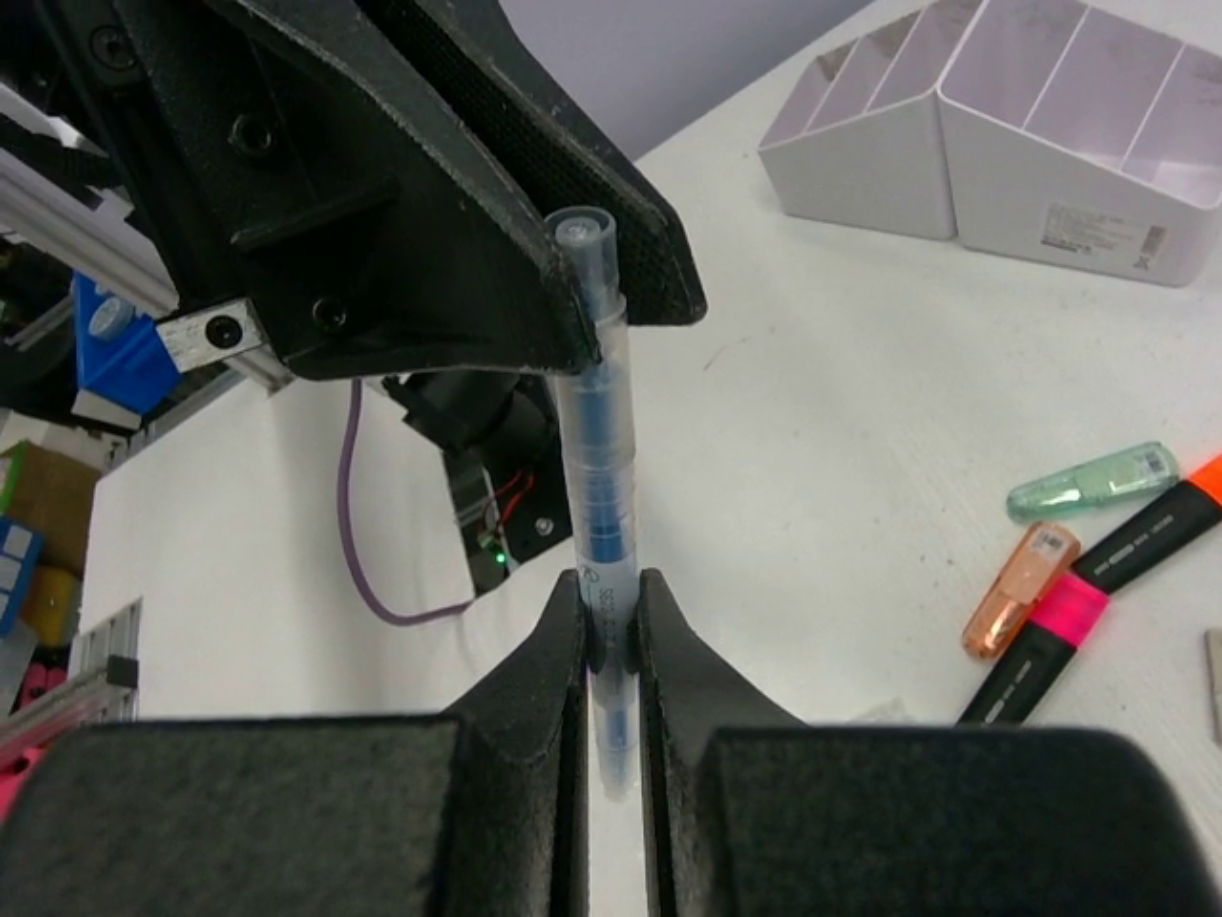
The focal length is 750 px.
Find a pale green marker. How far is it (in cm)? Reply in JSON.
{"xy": [1093, 478], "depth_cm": 41.4}
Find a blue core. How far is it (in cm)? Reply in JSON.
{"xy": [596, 432], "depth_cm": 10.1}
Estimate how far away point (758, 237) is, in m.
0.612
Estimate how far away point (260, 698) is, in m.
0.640
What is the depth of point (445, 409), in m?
0.500
